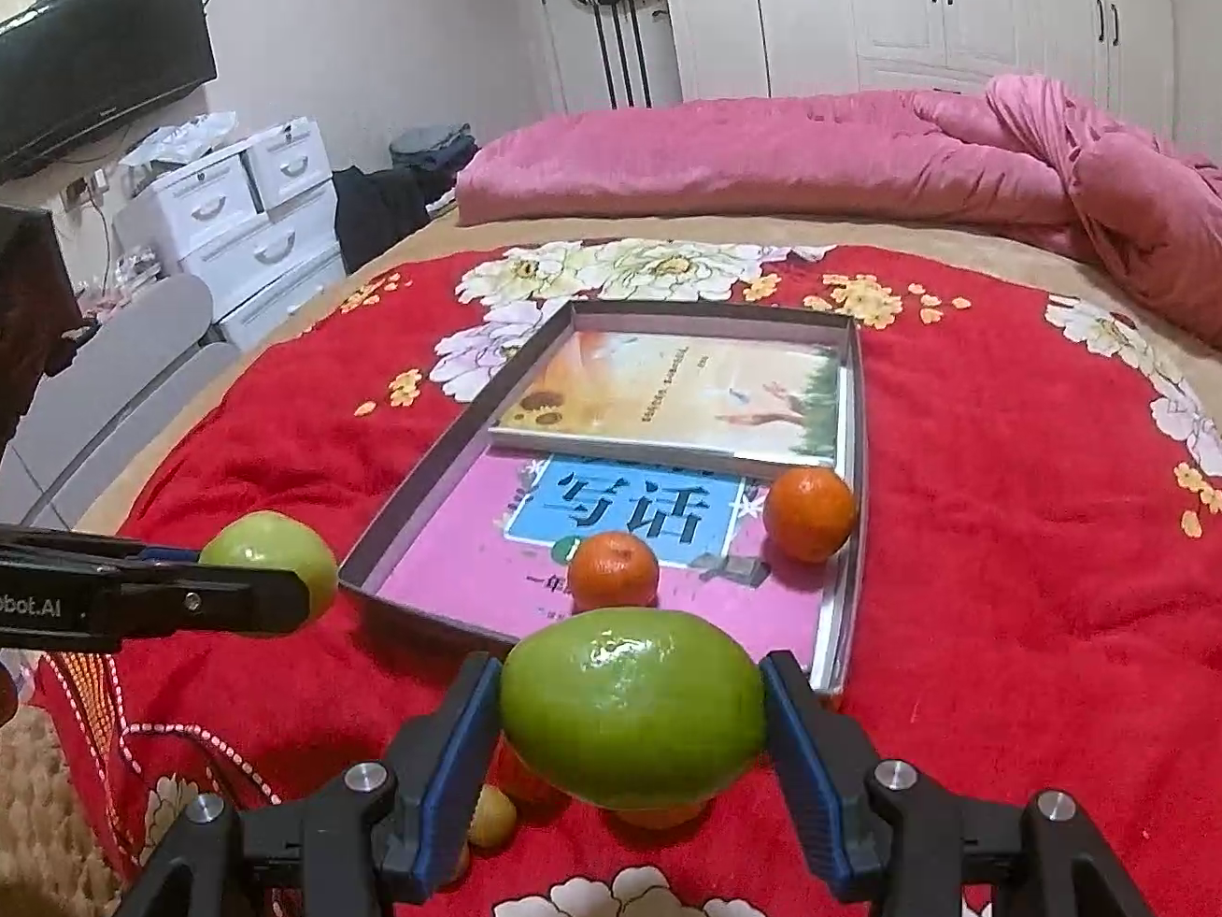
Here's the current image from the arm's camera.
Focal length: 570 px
### Does the orange @ x=807, y=508 measure less than 20 mm in width?
no

### vertically in the picture, does the orange @ x=807, y=508 go down or up to reach the glossy green fruit @ x=631, y=708?
down

### If the orange @ x=807, y=508 stays put, does the glossy green fruit @ x=631, y=708 need a nudge closer to the camera or farther from the camera to meet it?
farther

### For horizontal centring in the photo, must the orange @ x=807, y=508 travel left or right?
left

